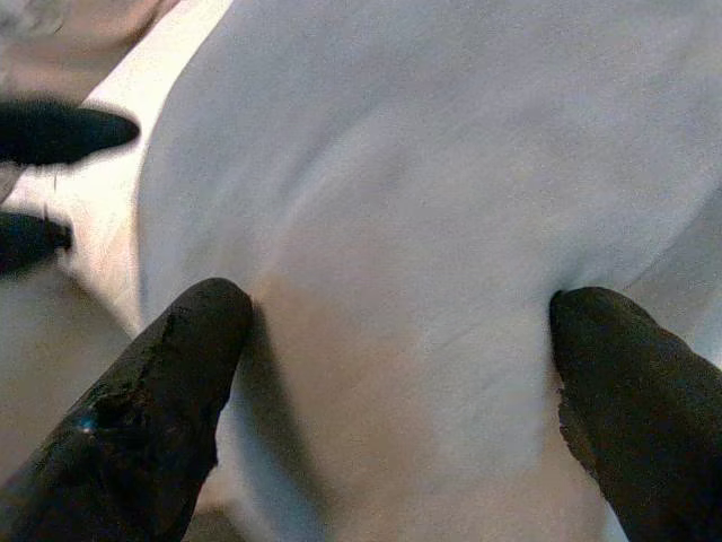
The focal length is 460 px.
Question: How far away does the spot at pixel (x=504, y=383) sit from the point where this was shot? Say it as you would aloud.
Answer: Nine centimetres.

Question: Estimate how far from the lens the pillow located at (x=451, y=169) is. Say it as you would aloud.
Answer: Ten centimetres.

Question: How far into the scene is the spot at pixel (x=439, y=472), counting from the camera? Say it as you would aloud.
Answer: Nine centimetres.

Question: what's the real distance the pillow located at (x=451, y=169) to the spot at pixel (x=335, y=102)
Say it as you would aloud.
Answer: Four centimetres.

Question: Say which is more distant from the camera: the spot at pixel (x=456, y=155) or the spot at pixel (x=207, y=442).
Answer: The spot at pixel (x=456, y=155).

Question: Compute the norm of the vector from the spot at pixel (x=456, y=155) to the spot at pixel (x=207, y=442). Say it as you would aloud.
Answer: Eight centimetres.

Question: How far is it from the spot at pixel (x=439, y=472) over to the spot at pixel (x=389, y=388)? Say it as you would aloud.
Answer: Two centimetres.

